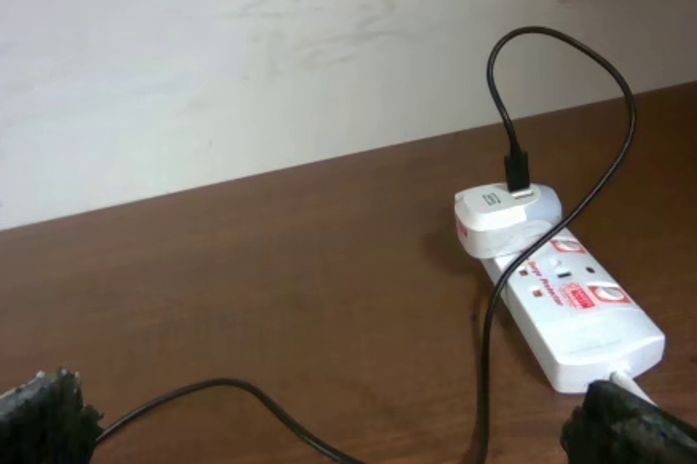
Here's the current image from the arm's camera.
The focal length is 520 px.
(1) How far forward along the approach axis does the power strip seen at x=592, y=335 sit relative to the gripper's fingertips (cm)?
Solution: 16.0cm.
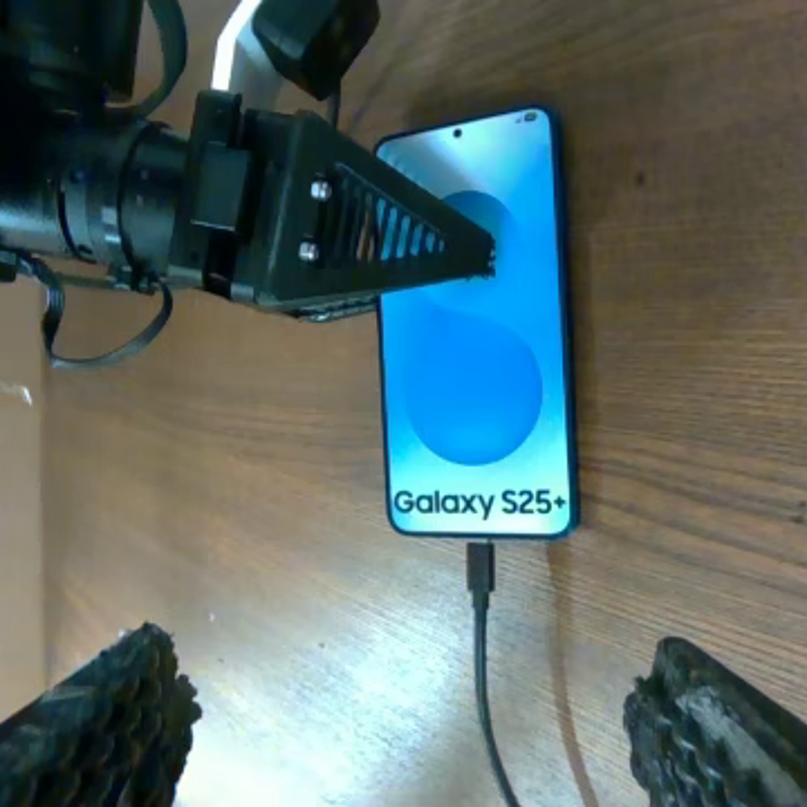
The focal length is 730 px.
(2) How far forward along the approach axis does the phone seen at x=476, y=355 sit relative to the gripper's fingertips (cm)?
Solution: 18.8cm.
